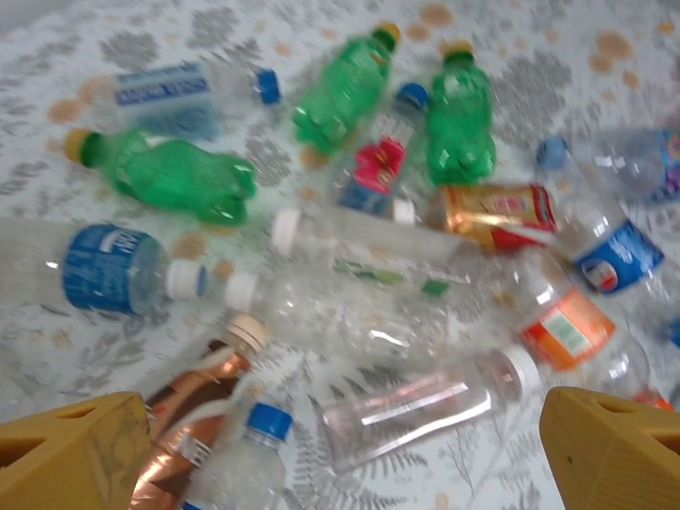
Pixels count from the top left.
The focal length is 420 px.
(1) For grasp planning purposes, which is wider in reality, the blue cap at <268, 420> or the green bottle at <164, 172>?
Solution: the green bottle
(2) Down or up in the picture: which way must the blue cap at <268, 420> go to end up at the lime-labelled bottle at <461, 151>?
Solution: up
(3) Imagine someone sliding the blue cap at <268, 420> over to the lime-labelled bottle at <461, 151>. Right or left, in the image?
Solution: right
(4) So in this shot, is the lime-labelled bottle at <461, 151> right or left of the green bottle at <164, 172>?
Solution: right
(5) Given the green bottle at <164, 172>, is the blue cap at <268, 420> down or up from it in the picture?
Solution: down
